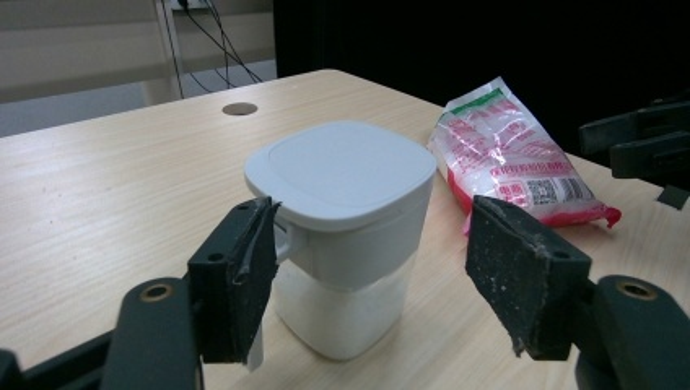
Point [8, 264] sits 248 mm from the camera.
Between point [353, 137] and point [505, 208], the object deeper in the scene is point [353, 137].
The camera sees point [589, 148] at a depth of 290 mm.
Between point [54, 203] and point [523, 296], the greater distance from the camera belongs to point [54, 203].
